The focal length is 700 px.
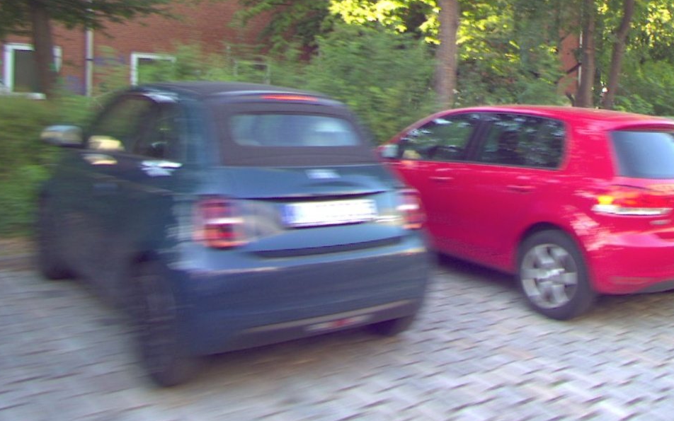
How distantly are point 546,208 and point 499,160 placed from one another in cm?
62

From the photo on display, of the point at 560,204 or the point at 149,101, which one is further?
the point at 560,204

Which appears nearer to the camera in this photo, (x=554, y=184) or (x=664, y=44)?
(x=554, y=184)

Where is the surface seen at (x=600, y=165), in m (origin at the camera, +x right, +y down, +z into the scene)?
(1.85, -0.30, 4.78)

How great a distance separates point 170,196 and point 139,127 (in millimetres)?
798

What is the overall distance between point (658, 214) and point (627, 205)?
226 mm

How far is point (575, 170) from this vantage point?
490 centimetres

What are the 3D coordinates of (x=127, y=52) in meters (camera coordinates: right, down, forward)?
(-6.97, -5.10, 23.78)

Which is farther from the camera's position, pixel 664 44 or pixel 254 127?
pixel 664 44

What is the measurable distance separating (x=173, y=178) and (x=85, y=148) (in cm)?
172

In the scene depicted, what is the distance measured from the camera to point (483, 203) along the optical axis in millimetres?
5512

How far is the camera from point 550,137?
5.17 m

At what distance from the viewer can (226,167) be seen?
3646 mm

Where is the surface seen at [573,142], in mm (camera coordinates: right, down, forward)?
(1726, -472, 4980)

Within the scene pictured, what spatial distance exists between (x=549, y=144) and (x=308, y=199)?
2.24m

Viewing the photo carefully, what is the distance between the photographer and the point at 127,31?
77.6 ft

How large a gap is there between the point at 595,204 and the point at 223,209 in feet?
8.58

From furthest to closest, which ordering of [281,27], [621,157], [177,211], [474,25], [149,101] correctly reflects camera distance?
[281,27]
[474,25]
[621,157]
[149,101]
[177,211]

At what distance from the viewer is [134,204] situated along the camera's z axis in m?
3.96

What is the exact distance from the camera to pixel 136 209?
3.93 m

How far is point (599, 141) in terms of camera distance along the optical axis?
4.83 meters

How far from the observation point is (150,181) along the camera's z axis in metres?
3.86

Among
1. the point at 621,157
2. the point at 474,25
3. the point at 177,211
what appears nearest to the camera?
the point at 177,211
